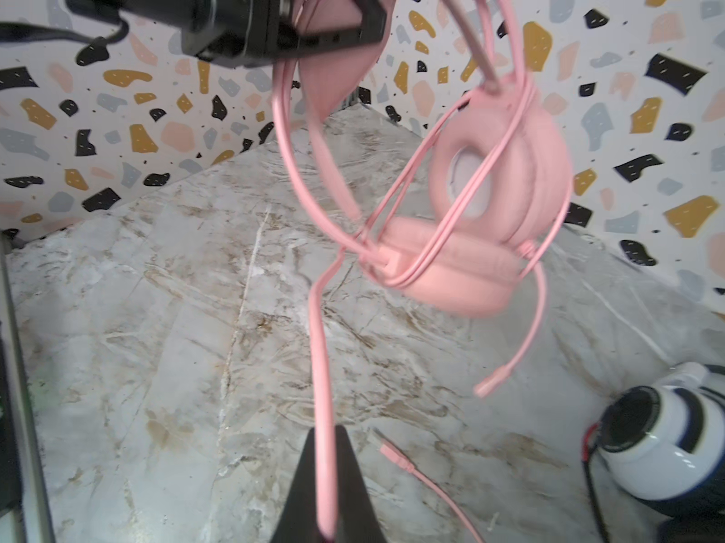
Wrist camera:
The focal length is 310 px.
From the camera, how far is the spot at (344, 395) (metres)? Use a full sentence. The spot at (344, 395) appears at a camera distance of 0.334 meters.
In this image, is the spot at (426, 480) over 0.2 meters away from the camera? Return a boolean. True
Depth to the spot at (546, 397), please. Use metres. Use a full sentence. From the viewpoint of this photo, the spot at (546, 397) is 0.360 meters away.
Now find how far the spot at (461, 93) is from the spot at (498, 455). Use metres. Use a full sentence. In the real scene, the spot at (498, 455) and the spot at (461, 93) are separated by 0.539 meters, point to point.
